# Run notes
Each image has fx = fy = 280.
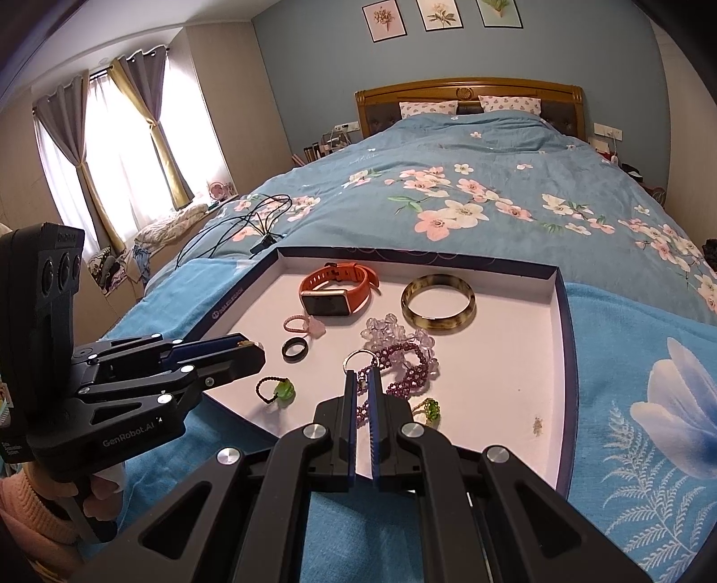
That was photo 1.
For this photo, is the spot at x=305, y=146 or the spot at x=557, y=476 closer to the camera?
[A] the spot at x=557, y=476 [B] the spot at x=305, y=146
[A] the spot at x=557, y=476
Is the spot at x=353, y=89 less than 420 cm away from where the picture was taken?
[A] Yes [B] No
[A] Yes
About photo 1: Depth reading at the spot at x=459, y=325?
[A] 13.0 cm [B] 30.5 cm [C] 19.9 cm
[C] 19.9 cm
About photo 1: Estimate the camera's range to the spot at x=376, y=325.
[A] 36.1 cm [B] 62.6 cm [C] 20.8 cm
[C] 20.8 cm
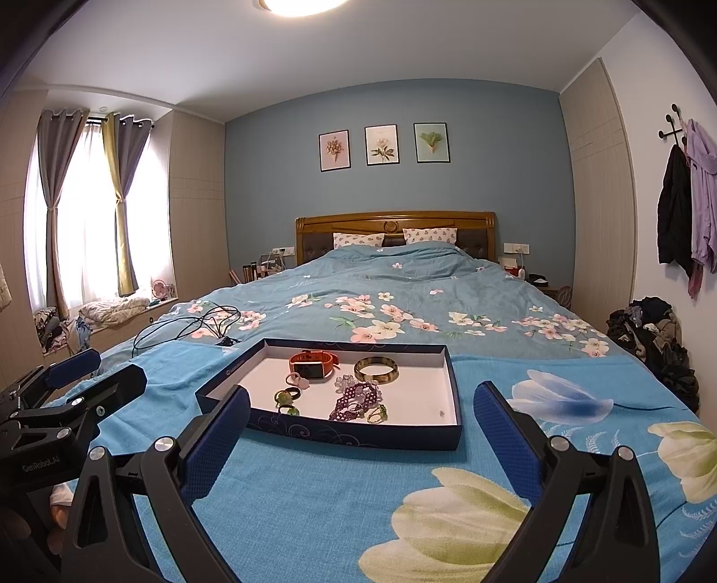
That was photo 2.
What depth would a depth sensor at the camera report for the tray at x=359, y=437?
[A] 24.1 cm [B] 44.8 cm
[A] 24.1 cm
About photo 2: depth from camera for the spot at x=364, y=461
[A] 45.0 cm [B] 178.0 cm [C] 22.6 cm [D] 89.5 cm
[C] 22.6 cm
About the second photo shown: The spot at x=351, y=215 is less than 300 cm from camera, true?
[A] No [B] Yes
[B] Yes
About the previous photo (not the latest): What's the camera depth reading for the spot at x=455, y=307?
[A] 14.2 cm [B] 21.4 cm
[B] 21.4 cm
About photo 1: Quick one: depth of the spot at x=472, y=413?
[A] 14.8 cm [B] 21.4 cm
[A] 14.8 cm
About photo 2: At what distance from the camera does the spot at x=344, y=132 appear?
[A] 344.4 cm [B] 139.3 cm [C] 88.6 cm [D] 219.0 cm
[D] 219.0 cm
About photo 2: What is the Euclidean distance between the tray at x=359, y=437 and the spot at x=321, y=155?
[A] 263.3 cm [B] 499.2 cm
[A] 263.3 cm
